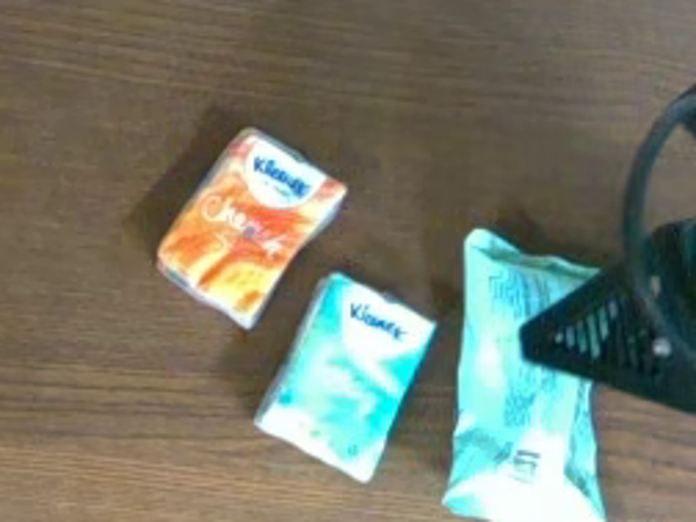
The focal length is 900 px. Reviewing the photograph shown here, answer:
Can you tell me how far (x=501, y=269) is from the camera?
41.0cm

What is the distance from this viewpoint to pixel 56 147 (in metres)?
0.41

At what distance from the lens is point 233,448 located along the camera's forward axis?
0.40 m

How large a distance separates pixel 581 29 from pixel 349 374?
0.727ft

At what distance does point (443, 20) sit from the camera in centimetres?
46.7

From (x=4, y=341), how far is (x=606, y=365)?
0.25 metres

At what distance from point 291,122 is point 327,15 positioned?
60 mm

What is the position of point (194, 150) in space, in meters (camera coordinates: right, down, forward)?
(-0.074, -0.053, 0.424)

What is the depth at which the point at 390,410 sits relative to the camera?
1.280 feet

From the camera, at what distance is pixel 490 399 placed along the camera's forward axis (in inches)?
15.45

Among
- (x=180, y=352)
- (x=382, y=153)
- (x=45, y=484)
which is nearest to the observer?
(x=45, y=484)

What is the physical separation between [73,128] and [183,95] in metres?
0.06

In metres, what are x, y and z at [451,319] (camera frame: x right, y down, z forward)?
(0.045, 0.027, 0.435)

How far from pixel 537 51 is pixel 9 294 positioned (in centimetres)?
28.5

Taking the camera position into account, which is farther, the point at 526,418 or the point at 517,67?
the point at 517,67

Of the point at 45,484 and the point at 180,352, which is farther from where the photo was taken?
the point at 180,352

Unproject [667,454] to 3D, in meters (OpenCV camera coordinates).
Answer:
(0.141, 0.088, 0.443)

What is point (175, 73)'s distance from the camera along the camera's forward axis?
1.411ft

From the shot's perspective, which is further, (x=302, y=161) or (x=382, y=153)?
(x=382, y=153)

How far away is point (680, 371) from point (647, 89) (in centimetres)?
19.4

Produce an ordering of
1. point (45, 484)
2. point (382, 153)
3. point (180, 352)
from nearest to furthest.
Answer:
point (45, 484), point (180, 352), point (382, 153)

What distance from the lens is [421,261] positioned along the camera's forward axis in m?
0.44

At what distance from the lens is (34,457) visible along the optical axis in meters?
0.38
